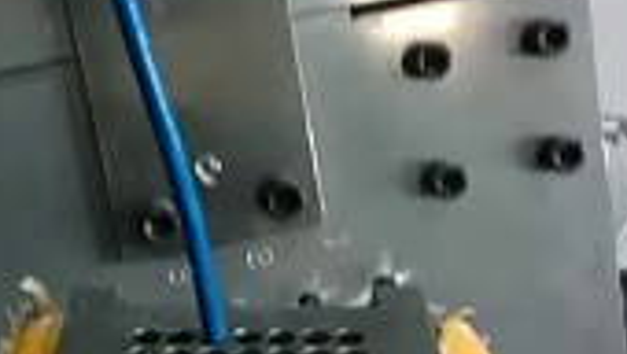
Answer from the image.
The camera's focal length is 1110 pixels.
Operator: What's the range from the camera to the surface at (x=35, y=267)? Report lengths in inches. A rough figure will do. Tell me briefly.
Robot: Around 10 inches.
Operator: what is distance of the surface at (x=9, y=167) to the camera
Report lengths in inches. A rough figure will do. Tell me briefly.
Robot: Roughly 10 inches from the viewpoint.
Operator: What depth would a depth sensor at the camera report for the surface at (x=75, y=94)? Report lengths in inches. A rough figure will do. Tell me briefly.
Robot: About 10 inches from the camera.
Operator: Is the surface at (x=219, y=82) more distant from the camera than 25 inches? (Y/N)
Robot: N.
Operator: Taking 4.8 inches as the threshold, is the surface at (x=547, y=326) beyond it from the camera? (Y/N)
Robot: Y.
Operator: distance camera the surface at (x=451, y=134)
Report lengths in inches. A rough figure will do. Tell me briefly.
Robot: 11 inches.
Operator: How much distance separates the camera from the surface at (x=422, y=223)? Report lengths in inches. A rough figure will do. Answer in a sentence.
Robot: I'd estimate 11 inches.
